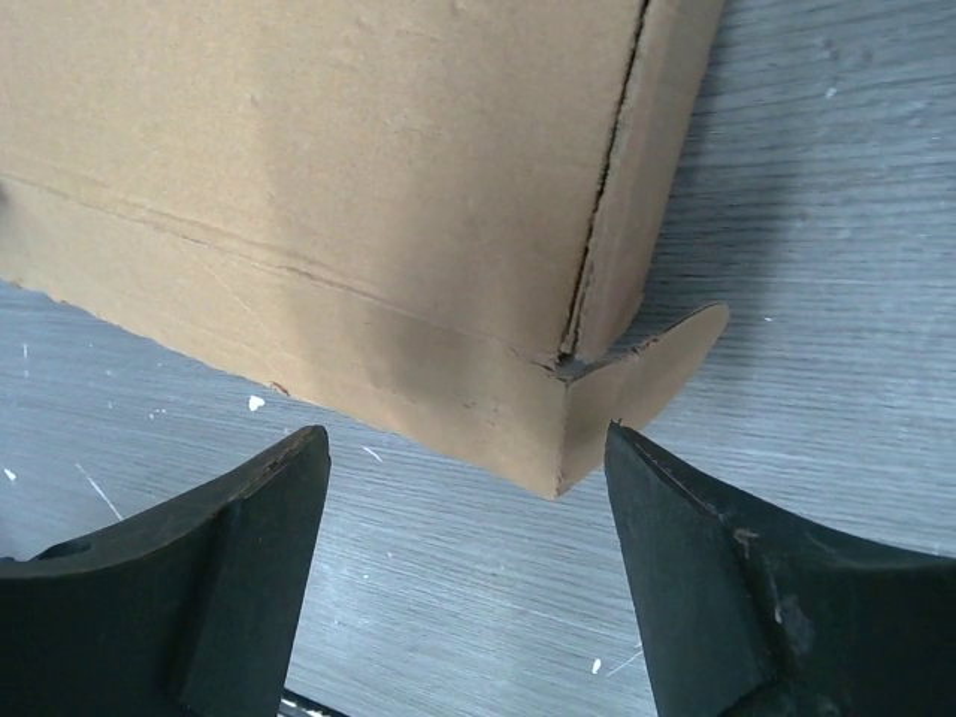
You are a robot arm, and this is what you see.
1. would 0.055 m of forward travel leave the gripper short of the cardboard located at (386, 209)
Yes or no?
No.
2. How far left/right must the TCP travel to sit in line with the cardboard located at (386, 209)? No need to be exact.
Left: 2 cm.
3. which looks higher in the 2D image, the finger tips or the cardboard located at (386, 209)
The cardboard located at (386, 209).
